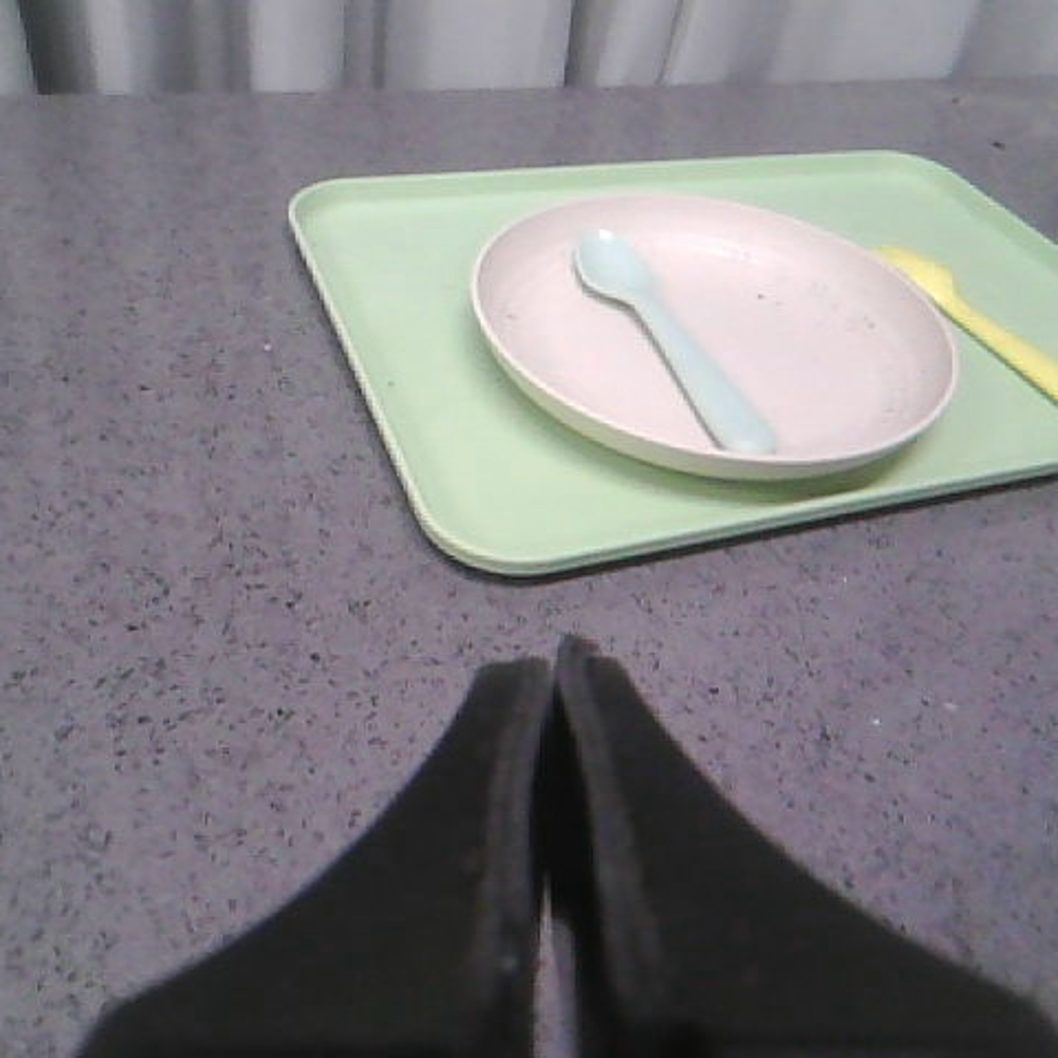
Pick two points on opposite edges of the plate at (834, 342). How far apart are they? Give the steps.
Actual size ≈ 19.1 cm
Edges: (474, 275), (948, 399)
Size in the image = sqrt((948 - 474)^2 + (399 - 275)^2) = 490 px
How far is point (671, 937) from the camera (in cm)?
6.6
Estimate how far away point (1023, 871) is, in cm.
29.1
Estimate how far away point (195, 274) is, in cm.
46.1
